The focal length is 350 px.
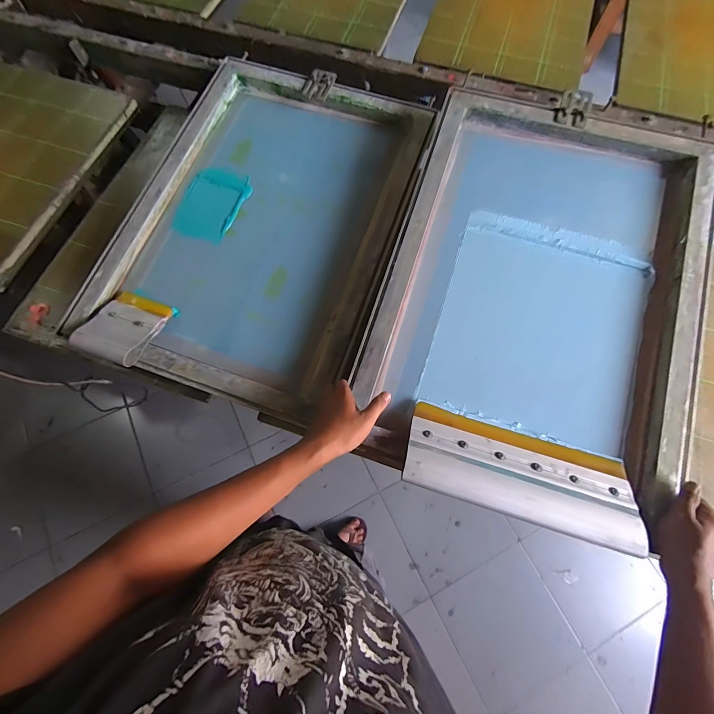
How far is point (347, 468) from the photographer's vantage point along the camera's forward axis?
4.591ft

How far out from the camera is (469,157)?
0.646 meters

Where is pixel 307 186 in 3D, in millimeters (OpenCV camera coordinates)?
(-98, -336, 680)

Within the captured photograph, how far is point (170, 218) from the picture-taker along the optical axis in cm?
66.4

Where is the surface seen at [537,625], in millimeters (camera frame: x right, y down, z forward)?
(650, 970, 1247)

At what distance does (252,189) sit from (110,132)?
396 millimetres

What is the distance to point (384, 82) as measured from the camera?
0.796 metres

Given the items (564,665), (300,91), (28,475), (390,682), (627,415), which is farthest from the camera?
(28,475)

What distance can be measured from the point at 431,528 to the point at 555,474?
100.6 centimetres

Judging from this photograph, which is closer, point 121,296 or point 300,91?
point 121,296

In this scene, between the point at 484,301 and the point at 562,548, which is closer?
the point at 484,301

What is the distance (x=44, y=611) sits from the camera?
0.245 m

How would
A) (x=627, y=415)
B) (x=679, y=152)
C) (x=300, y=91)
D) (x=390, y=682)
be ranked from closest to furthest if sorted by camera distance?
(x=390, y=682) < (x=627, y=415) < (x=679, y=152) < (x=300, y=91)

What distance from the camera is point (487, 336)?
55.6 centimetres

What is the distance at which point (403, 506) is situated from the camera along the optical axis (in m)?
1.361

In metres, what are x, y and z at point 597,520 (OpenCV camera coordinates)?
(0.302, 0.205, 0.433)

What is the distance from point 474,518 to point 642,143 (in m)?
1.249

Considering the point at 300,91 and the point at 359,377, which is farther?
the point at 300,91

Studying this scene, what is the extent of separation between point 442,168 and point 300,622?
660 mm

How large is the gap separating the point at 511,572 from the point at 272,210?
1470 millimetres

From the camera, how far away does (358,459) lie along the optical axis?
1.400m

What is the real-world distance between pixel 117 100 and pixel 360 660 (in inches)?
43.13

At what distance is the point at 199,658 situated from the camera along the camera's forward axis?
0.211 meters
